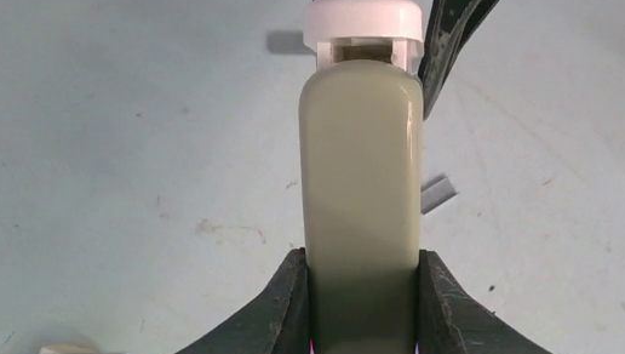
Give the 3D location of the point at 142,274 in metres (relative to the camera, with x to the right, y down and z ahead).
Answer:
(-0.094, 0.055, 0.303)

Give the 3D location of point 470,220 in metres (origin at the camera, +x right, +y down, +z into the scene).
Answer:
(0.100, 0.027, 0.317)

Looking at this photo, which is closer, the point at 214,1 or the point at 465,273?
the point at 465,273

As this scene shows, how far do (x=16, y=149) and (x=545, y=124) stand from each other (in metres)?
0.320

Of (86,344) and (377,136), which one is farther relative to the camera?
(86,344)

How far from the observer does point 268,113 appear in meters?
0.323

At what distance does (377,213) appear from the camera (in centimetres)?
11.6

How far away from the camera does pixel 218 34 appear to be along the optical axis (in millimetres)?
331

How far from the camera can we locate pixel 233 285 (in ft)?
0.996

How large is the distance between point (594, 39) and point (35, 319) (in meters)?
0.388

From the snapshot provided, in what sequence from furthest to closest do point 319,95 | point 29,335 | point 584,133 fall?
point 584,133, point 29,335, point 319,95

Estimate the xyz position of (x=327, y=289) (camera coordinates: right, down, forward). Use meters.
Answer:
(0.004, 0.027, 0.125)

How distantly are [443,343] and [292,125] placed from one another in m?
0.250

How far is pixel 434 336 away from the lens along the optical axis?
0.305 feet

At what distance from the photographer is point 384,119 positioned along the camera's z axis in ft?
0.357

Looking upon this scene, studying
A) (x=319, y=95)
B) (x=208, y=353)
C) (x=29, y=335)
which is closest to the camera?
(x=208, y=353)

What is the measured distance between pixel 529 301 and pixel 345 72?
0.850 feet

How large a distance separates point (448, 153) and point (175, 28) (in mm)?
184

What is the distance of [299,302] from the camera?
10.6 centimetres

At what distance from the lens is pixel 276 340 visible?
84 mm

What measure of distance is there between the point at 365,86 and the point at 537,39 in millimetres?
284

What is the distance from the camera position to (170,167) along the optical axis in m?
0.315

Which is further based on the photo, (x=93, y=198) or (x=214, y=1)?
(x=214, y=1)
